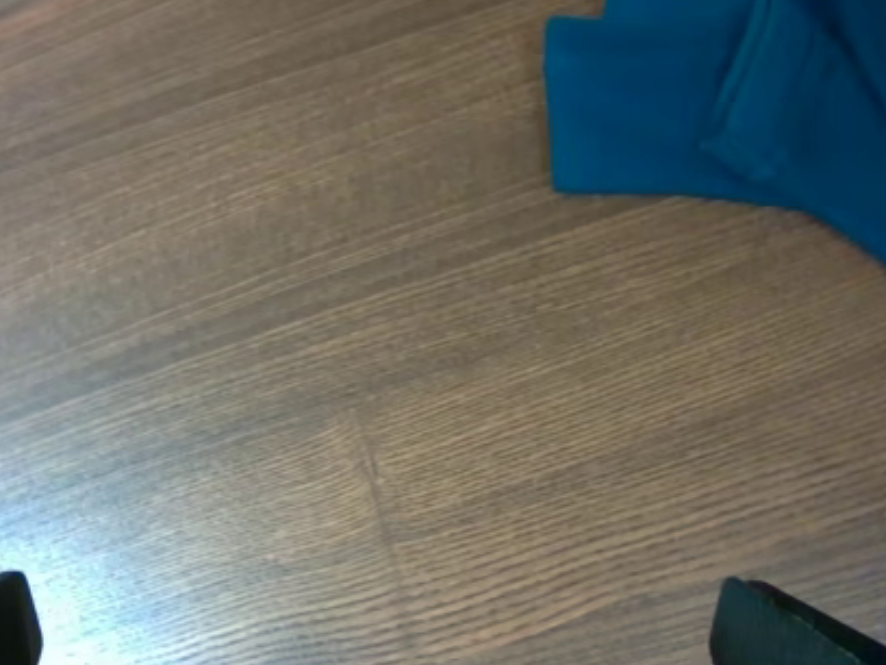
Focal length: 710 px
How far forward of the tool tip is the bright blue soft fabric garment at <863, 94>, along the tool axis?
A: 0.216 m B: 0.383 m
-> A
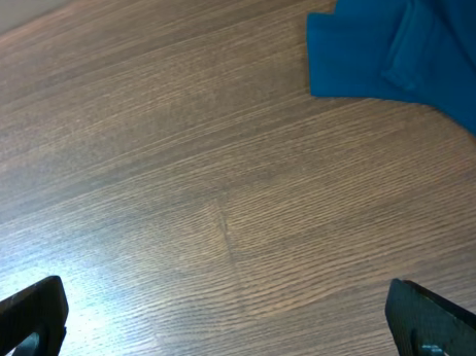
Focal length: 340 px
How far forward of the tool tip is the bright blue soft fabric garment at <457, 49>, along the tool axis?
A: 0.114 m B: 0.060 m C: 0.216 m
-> C
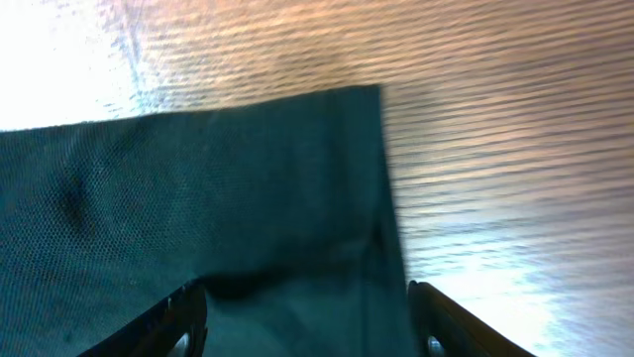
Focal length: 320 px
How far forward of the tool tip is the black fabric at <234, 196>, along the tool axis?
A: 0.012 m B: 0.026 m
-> B
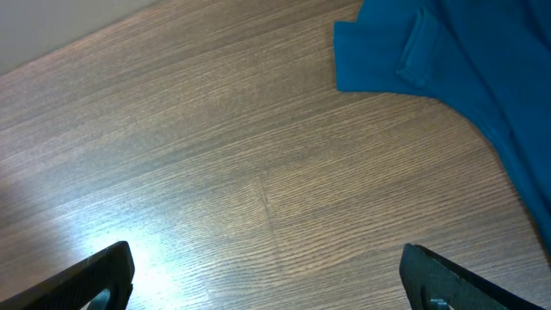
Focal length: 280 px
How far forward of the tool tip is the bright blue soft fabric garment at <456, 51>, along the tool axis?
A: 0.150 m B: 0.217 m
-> B
